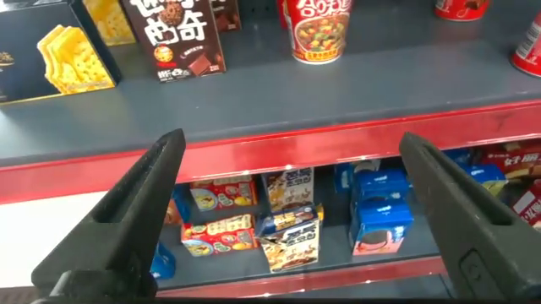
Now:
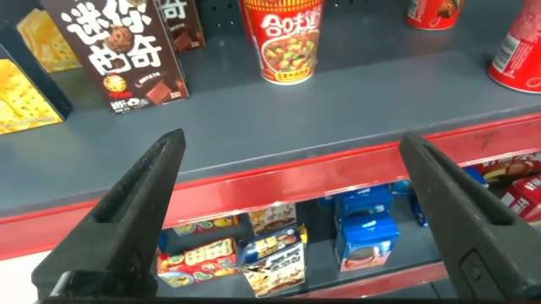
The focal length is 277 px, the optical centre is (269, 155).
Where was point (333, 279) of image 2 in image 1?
[345, 262]
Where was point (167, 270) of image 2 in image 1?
[190, 238]
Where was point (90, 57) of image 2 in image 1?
[145, 28]
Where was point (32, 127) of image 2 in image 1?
[89, 90]
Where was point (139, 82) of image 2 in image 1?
[184, 54]
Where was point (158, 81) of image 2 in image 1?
[200, 54]
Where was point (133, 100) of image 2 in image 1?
[177, 71]
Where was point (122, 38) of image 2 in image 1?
[174, 12]
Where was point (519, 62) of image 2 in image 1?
out of view
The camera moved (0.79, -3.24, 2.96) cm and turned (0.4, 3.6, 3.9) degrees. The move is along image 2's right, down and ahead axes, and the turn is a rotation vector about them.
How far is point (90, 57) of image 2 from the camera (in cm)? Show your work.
Same point in image 1: (145, 28)
Lens distortion: small
Corrected for the turn = (145, 28) rotated by (-0.4, -3.6, -3.9) degrees = (115, 36)
Parallax in x = 115 - 90 = 25 px
Pixels from centre = 115 - 269 = -154 px
Depth = (focal length * move right - pixels from centre * move ahead) / parallax = (277 * 0.79 - (-154) * 2.96) / 25 = (218.83 - (-455.84)) / 25 = 674.67 / 25 = 27.0 cm
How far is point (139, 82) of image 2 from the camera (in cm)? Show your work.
Same point in image 1: (184, 54)
Lens distortion: small
Corrected for the turn = (184, 54) rotated by (-0.4, -3.6, -3.9) degrees = (158, 61)
Parallax in y = 61 - 82 = -21 px
Pixels from centre = 61 - 155 = -94 px
Depth = (focal length * move down - pixels from centre * move ahead) / parallax = (277 * (-3.24) - (-94) * 2.96) / (-21) = (-897.48 - (-278.24)) / (-21) = -619.24 / (-21) = 29.5 cm
